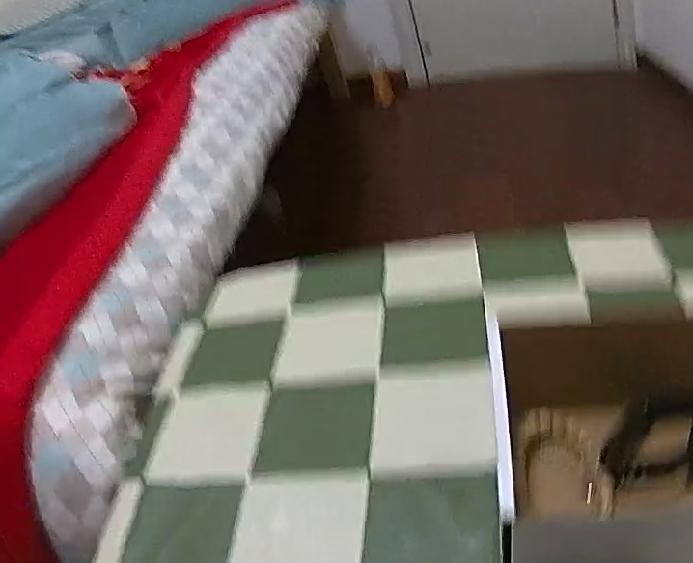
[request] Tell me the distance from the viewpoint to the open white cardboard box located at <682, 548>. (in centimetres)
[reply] 20.7cm
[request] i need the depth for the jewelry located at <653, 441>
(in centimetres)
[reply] 29.6cm
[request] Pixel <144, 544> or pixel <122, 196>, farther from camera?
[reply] Pixel <122, 196>
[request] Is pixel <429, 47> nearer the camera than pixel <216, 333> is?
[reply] No
